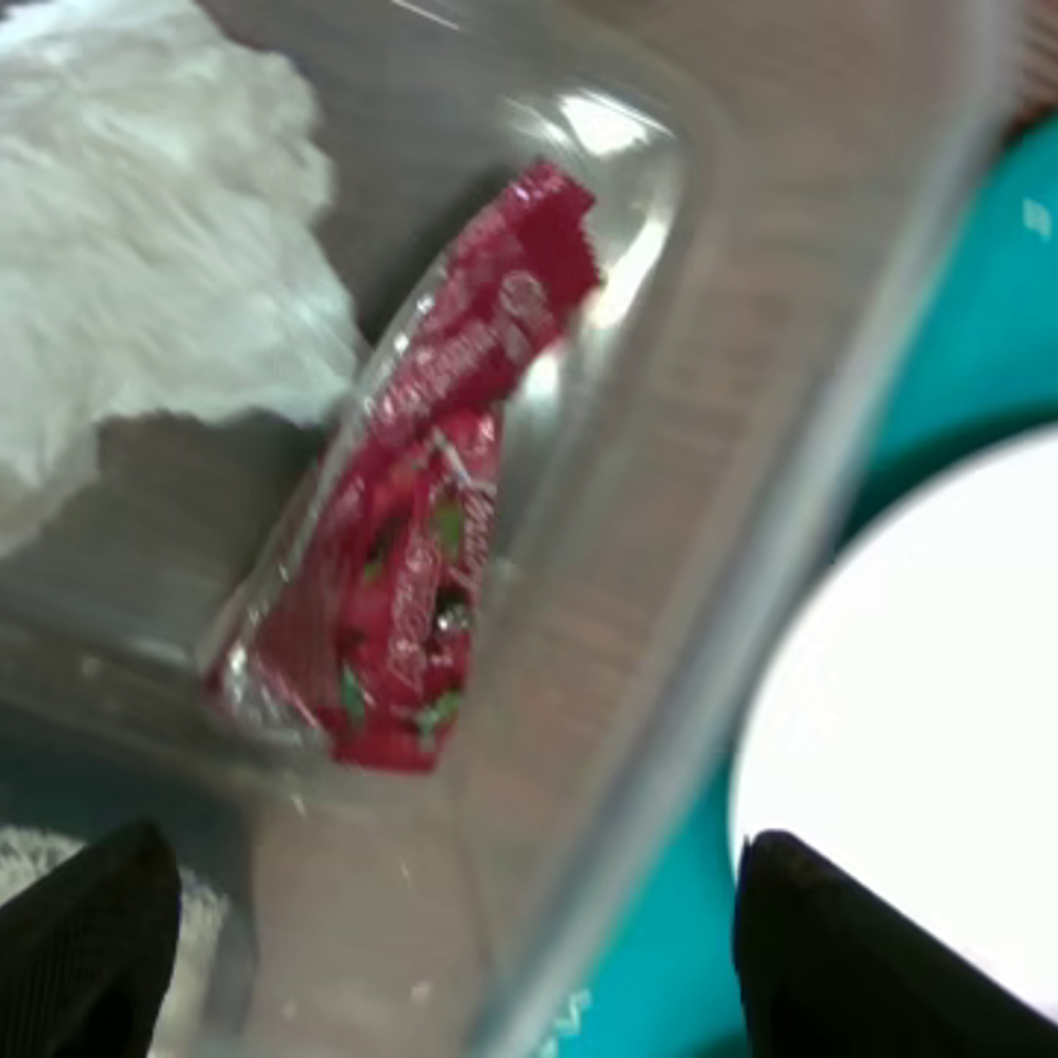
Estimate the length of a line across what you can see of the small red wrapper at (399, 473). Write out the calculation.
Real span ≈ 12.4 cm
Endpoints: (310, 744), (490, 203)
Apparent span = √((490 − 310)² + (744 − 203)²) = 570 px
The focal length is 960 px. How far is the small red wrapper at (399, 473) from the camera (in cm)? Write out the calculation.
Distance = focal length × real span / apparent span = 960 × 12.4 / 570 = 20.9 cm
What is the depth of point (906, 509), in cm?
21.3
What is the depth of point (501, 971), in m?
0.27
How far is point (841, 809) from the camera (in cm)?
25.3
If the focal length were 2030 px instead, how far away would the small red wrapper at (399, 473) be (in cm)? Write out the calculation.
Distance = focal length × real span / apparent span = 2030 × 12.4 / 570 = 44.2 cm
